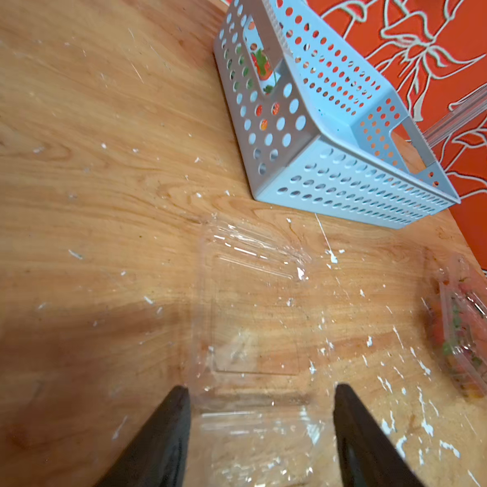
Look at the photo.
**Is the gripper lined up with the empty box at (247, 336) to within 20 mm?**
nope

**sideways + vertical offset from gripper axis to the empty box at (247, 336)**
Left: 0.9 cm / down: 3.8 cm.

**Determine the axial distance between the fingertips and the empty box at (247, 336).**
Roughly 6.5 cm.

